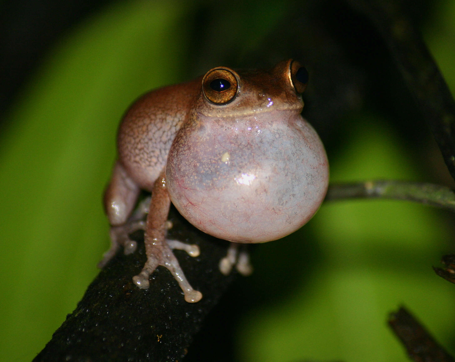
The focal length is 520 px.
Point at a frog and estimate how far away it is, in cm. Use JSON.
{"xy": [216, 166], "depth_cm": 4.8}
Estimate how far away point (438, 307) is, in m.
0.07
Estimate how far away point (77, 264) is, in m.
0.07
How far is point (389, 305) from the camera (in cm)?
7.1
